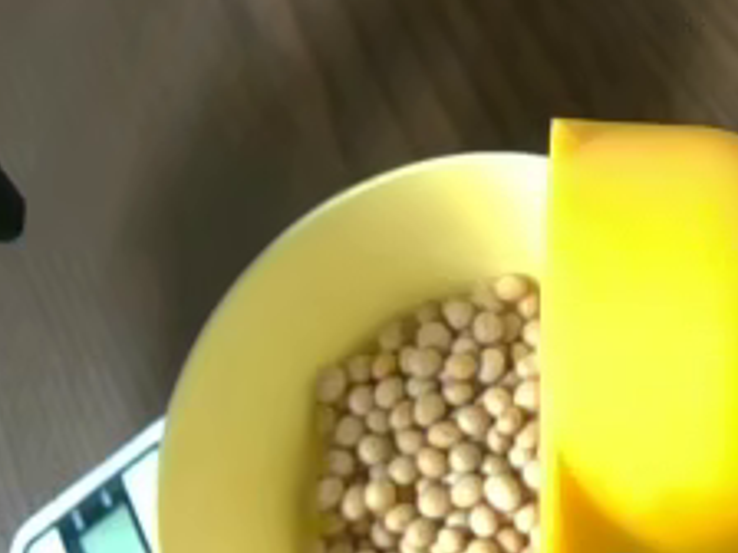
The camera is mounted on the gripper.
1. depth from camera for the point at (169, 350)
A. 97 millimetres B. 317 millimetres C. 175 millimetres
B. 317 millimetres
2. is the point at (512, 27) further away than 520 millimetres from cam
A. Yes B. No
B. No
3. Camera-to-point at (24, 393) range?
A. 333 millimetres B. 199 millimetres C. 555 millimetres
A. 333 millimetres
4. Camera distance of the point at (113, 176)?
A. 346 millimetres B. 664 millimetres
A. 346 millimetres
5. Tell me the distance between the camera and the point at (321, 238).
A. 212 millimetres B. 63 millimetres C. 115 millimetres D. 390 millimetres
A. 212 millimetres
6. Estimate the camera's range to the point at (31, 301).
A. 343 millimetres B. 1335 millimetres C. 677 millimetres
A. 343 millimetres
